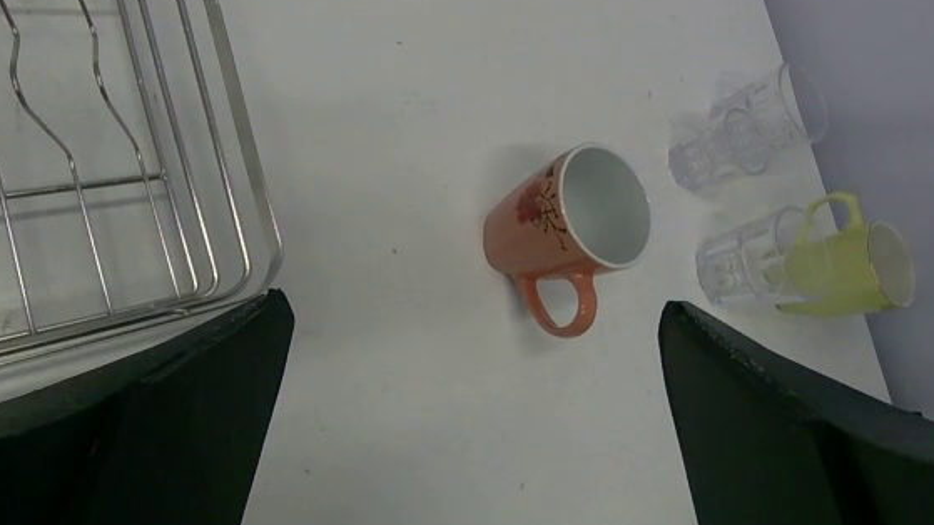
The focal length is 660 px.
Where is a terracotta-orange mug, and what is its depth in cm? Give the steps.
Location: (604, 219)
Edge pixels: (518, 287), (641, 185)
Size in the image = sqrt((641 - 518)**2 + (287 - 185)**2) = 160 px
Physical size ~ 10.9 cm
Depth = focal length * physical size / size in the image = 660 * 10.9 / 160 = 45.0 cm
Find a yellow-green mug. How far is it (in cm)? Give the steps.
Location: (852, 271)
Edge pixels: (844, 314), (858, 201)
Size in the image = sqrt((858 - 844)**2 + (314 - 201)**2) = 114 px
Physical size ~ 10.8 cm
Depth = focal length * physical size / size in the image = 660 * 10.8 / 114 = 62.5 cm
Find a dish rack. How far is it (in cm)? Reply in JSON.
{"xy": [121, 216], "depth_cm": 33.7}
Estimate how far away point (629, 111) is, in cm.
60.9
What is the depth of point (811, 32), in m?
0.834
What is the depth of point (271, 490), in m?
0.345
